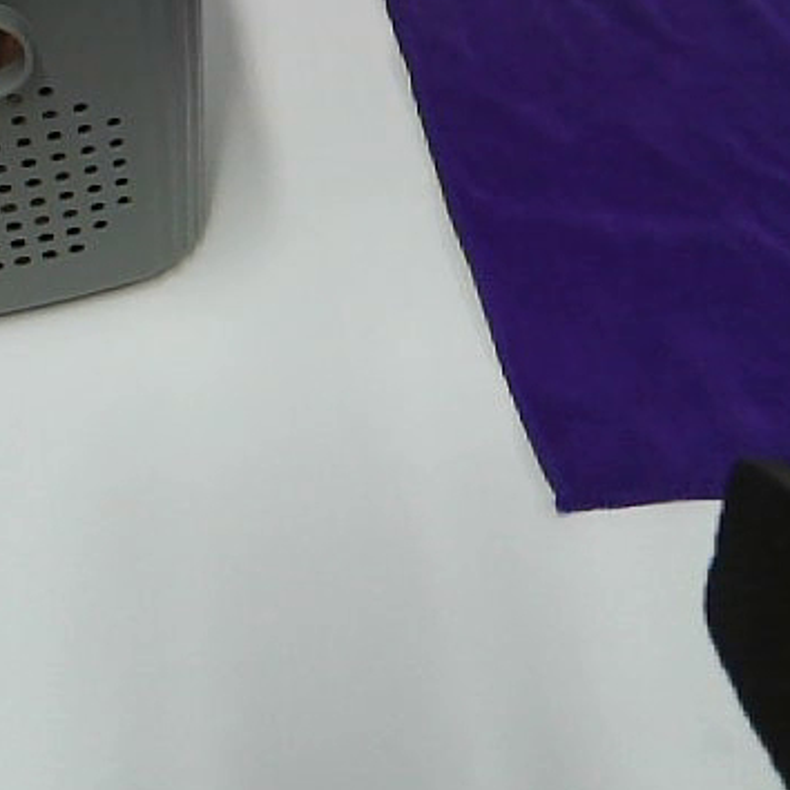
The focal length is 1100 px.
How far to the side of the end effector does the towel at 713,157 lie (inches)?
Roughly 8.2 in to the right.
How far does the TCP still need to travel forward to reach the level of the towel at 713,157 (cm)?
38.7 cm from the fingertips.
